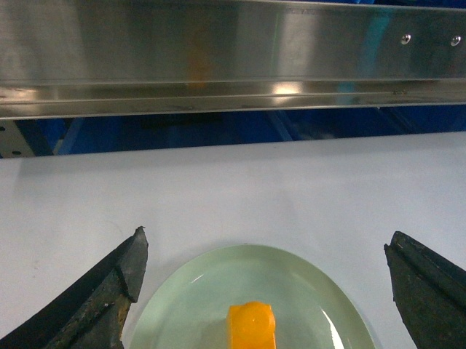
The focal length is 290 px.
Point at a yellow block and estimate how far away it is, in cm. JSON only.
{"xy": [250, 326], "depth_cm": 18.9}
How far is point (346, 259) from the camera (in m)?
0.291
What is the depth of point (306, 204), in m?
0.333
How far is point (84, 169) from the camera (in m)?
0.331
